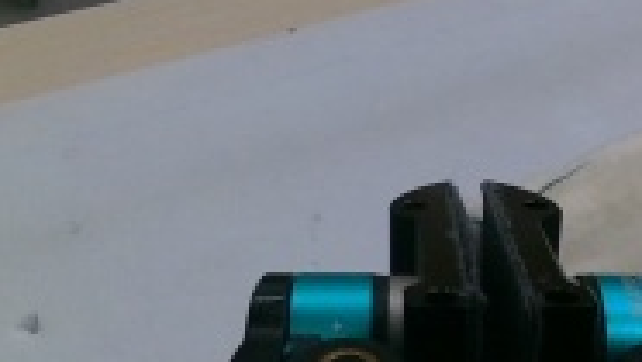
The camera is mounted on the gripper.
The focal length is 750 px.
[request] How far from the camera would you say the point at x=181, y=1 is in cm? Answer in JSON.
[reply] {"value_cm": 31.4}
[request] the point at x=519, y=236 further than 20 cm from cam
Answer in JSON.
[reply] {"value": false}
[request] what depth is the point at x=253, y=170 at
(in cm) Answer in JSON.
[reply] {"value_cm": 24.6}
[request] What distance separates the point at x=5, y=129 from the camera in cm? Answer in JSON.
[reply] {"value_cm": 25.8}
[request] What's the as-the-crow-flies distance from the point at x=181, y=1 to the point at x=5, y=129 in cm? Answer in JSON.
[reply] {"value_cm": 9.2}
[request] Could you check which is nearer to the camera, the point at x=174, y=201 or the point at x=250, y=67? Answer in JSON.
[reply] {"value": "point at x=174, y=201"}
